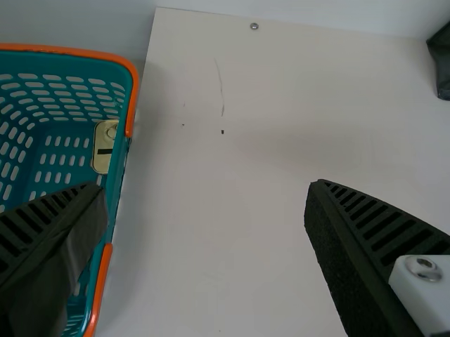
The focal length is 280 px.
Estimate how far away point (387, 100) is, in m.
0.45
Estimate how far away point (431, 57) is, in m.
0.48
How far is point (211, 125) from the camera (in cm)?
40.4
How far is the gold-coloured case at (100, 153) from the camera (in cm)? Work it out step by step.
Real size ≈ 9.7 cm
Endpoints: (97, 172), (107, 120)
Size in pixels = √((107 − 97)² + (172 − 120)²) = 53 px
Distance from the camera = focal length × real size ÷ size in pixels = 280 × 9.7 ÷ 53 = 51.2 cm
